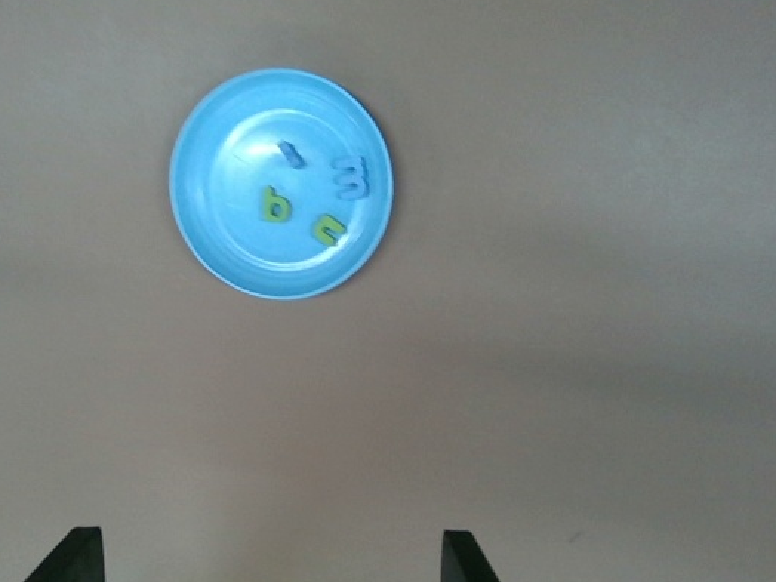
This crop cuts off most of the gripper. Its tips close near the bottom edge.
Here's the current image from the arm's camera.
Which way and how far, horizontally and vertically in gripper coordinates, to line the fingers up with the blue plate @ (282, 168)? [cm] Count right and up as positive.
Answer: [-1, 19]
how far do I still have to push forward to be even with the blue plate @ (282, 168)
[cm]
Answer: 38
